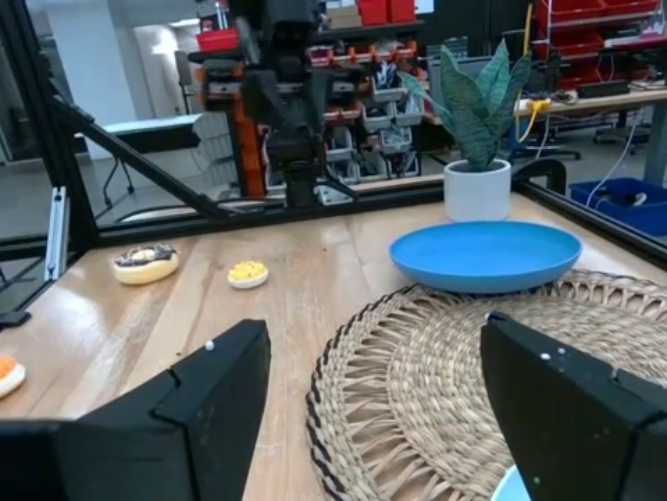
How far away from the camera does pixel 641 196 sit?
2.595m

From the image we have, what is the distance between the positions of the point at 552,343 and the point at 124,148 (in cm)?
72.7

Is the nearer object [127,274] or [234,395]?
[234,395]

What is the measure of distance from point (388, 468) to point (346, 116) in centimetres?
213.9

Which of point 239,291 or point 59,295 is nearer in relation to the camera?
point 239,291

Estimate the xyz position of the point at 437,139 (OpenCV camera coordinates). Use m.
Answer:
(0.672, -0.718, 2.933)

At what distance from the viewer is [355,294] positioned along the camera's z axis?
49.2 cm

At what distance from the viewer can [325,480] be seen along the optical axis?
26.7cm

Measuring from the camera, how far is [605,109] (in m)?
2.336

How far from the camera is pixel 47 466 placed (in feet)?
0.114

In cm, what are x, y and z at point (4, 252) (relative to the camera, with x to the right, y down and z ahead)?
(-54.2, 0.3, 73.4)

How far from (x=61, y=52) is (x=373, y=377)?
17.949 ft

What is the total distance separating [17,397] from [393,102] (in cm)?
208.0

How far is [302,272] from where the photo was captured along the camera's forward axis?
0.563 meters

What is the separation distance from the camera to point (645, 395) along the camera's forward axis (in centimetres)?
6.5

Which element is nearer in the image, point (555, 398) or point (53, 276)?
point (555, 398)

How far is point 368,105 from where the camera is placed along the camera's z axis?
2.237 m

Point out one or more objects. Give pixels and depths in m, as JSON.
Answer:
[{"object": "chocolate", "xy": [145, 260], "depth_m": 0.584}]
